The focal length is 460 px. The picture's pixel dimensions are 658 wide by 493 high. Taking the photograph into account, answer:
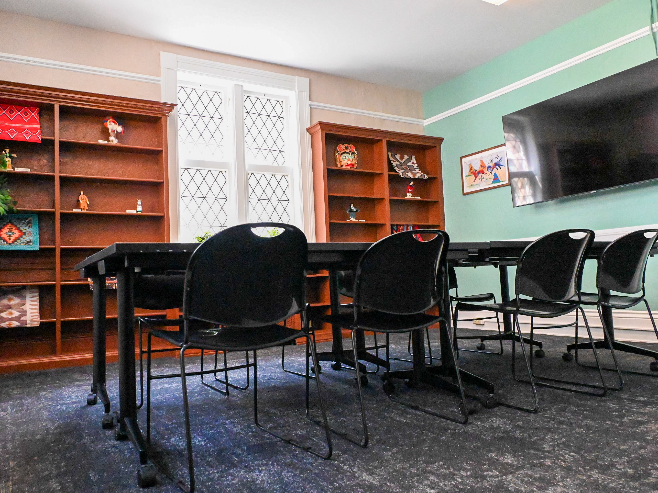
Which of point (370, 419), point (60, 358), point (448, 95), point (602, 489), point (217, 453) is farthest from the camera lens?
point (448, 95)

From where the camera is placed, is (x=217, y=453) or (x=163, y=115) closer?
(x=217, y=453)

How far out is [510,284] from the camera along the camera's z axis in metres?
4.84

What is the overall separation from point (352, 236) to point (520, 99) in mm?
2338

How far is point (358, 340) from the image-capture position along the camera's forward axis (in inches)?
119

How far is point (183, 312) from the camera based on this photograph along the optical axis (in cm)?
142

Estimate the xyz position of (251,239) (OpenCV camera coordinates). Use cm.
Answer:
(-25, -2, 146)

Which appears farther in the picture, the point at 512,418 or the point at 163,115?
the point at 163,115

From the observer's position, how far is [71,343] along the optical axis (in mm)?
3898

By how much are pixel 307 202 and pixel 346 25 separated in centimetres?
182

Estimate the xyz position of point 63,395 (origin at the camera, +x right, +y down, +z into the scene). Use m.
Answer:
(-1.50, 0.84, 2.59)

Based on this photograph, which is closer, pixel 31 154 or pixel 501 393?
pixel 501 393

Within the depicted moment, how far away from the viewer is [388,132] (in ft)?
17.7

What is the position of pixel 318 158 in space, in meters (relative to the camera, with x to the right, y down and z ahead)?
(-0.11, -0.98, 5.07)

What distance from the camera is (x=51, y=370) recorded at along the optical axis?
3479mm

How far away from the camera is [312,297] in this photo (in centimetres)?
502

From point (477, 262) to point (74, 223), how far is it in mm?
3350

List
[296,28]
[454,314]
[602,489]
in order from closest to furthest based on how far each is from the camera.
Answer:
1. [602,489]
2. [454,314]
3. [296,28]

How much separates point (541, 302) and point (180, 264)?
1743 millimetres

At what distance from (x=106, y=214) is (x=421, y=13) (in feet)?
11.0

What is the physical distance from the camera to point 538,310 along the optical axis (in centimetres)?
213

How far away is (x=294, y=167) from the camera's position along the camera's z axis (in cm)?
515

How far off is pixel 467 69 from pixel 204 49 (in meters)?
3.02
